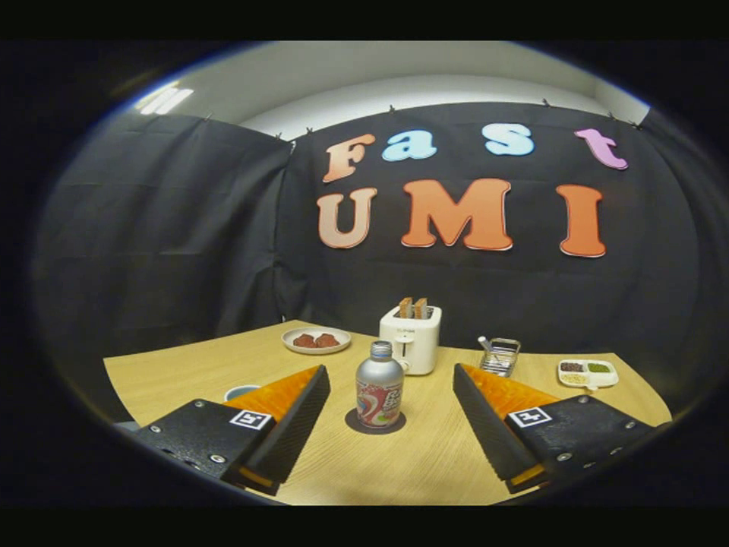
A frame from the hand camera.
From the viewpoint of this photo, the table located at column 414, row 463 is 25.5 centimetres away.
As for the spot at column 216, row 245 and the spot at column 468, row 460, the farther away is the spot at column 216, row 245.
The spot at column 441, row 207 lies at roughly 79.1 centimetres from the camera.
The estimated depth of the spot at column 487, row 281 from the camera is 73.6 centimetres.
Out of the spot at column 462, row 137 and the spot at column 348, row 381, closest to the camera is the spot at column 348, row 381.
